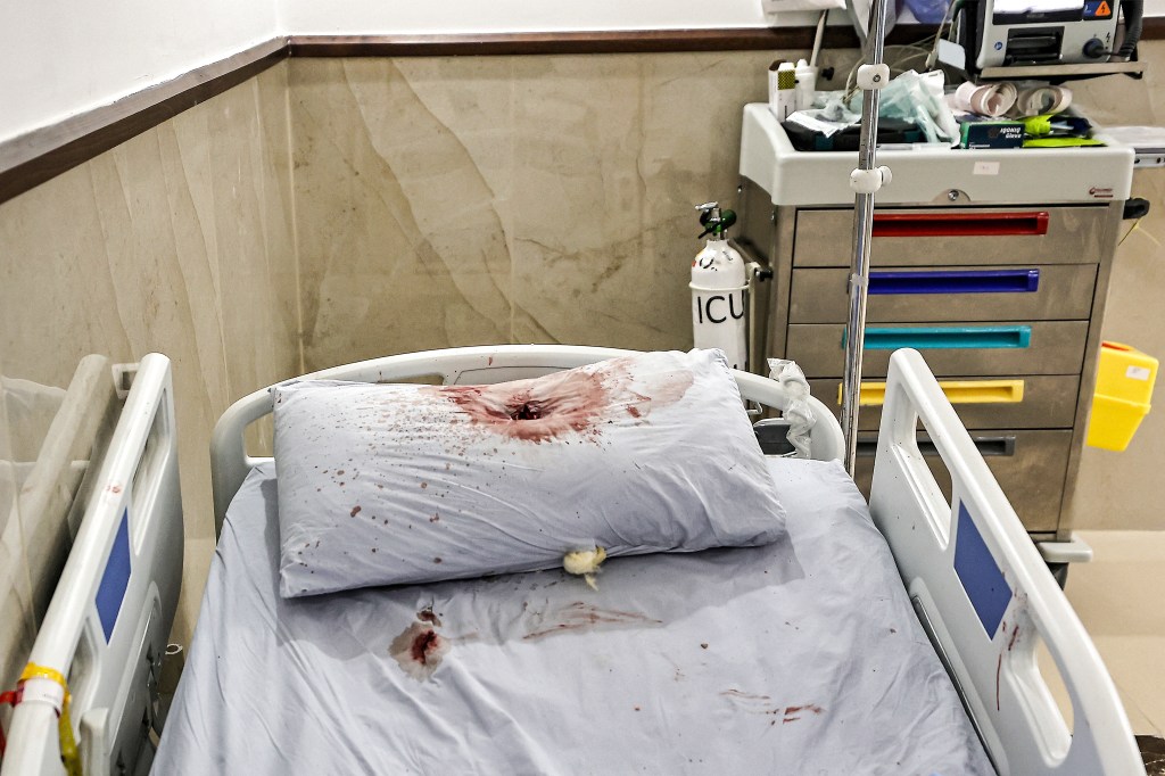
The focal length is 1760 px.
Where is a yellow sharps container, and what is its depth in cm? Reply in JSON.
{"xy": [1120, 395], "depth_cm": 348.6}
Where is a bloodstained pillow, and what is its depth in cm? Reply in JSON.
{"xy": [515, 473], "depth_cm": 233.0}
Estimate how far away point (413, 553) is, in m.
2.291
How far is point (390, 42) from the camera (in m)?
3.483
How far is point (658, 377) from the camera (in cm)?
249.6
